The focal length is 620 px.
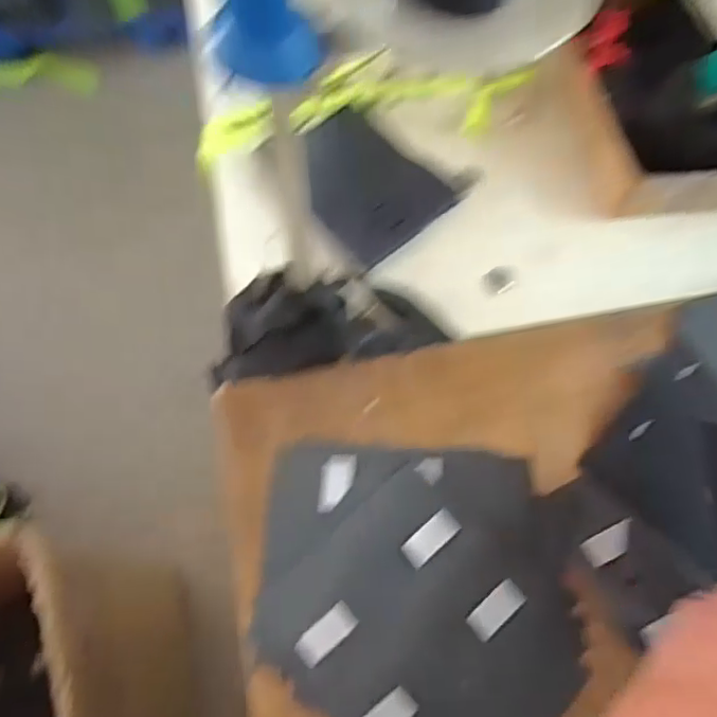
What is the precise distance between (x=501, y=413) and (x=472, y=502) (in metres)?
0.09

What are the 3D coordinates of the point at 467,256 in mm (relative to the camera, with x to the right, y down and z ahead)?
(101, -94, 576)

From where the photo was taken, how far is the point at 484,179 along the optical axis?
1.974 feet

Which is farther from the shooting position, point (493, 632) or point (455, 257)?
point (455, 257)

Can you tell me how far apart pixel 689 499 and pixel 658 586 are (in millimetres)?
68

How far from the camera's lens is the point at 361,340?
21.27 inches

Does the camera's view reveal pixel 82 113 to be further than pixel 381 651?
Yes

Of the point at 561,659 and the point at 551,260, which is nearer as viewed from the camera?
the point at 561,659

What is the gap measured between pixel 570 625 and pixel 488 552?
7.7 centimetres

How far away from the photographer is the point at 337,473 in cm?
48.9

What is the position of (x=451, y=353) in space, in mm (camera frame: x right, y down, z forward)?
(81, -4, 535)

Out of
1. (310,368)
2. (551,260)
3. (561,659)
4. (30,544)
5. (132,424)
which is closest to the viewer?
(561,659)

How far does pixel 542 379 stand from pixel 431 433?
0.343ft

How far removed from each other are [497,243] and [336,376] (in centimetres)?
19.9

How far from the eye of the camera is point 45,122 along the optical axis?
1.67 meters

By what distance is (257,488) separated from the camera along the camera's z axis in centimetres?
49.1

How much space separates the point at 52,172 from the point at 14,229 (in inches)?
7.41

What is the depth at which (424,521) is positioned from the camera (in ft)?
1.53

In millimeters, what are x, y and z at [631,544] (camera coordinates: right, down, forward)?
(204, 139, 458)

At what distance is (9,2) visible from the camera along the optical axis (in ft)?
5.32

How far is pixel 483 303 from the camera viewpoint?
0.57 m

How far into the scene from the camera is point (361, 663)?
43.3 cm

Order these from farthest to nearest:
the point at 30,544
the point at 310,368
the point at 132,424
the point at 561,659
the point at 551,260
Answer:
the point at 132,424, the point at 30,544, the point at 551,260, the point at 310,368, the point at 561,659
